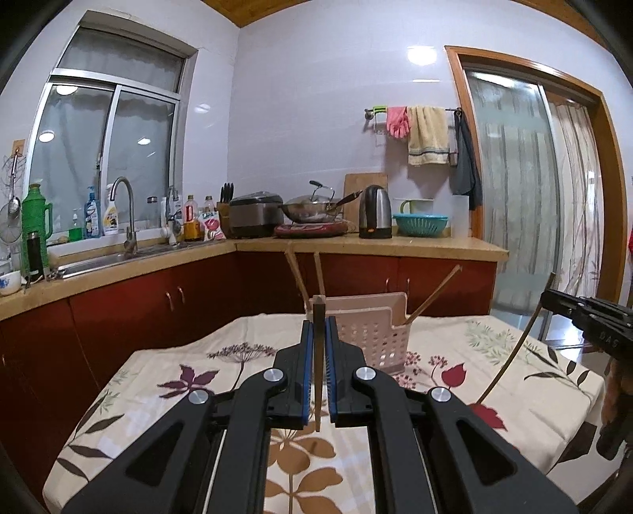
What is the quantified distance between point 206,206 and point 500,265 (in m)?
1.936

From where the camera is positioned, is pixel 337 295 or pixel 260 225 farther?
pixel 260 225

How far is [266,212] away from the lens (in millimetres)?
1207

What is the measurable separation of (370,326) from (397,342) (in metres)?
0.067

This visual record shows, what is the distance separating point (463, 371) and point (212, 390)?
0.479 meters

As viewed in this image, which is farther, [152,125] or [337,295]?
[152,125]

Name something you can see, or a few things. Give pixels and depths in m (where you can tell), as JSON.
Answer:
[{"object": "chopstick", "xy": [317, 379]}, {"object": "tablecloth", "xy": [166, 379], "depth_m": 0.375}]

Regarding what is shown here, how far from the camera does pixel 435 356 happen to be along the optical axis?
1.484 feet

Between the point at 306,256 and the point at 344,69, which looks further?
the point at 344,69

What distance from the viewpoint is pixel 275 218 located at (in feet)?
4.111

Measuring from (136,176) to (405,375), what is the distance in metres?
1.713

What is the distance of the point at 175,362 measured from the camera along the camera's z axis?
0.439 meters

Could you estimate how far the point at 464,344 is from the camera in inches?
18.89

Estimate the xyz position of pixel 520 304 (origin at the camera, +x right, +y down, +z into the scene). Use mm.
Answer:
(1461, 275, 1283)

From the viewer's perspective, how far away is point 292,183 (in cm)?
152.3

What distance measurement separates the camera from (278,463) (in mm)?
229

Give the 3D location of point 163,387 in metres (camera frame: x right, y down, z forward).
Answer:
(-0.291, 0.230, 0.348)

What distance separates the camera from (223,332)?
65.2cm
